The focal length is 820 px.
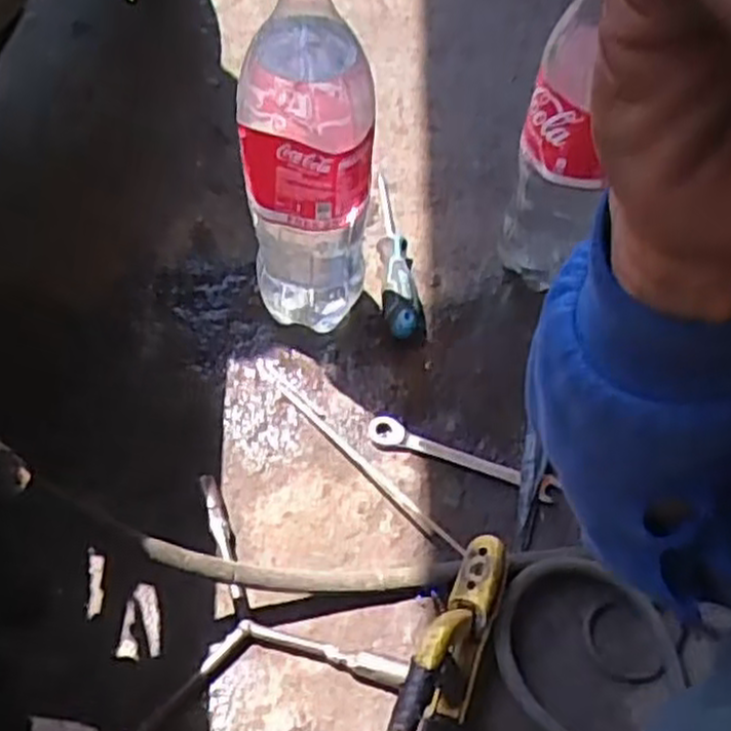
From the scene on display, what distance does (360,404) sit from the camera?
715mm

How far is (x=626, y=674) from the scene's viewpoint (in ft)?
1.974

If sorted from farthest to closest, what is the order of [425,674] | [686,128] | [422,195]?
[422,195] > [425,674] > [686,128]

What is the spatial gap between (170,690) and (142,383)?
257 mm

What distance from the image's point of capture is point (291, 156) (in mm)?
564

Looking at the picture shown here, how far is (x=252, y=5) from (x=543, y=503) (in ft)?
2.184

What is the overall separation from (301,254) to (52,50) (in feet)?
1.377

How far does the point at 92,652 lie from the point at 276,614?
0.432 ft

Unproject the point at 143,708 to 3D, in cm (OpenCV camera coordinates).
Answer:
(-15.1, 23.4, 56.4)

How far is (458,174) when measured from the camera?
0.888m

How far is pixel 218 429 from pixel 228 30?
0.519 metres

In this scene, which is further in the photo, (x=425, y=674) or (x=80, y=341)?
(x=80, y=341)

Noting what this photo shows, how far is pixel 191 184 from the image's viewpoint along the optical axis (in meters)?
0.838

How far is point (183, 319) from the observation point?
746 mm

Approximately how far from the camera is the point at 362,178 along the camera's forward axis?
1.926 ft

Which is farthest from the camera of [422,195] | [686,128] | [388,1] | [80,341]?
[388,1]

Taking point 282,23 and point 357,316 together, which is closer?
point 282,23

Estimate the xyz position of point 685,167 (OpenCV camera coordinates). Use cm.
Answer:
(6.1, -3.8, 15.5)

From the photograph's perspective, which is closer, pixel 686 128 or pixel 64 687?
pixel 686 128

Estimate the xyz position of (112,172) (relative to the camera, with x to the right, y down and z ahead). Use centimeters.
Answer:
(-26.4, -20.1, 85.5)

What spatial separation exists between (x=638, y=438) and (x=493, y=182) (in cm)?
66.7

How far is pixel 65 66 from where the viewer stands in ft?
2.872

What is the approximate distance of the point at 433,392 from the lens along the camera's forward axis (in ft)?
2.363
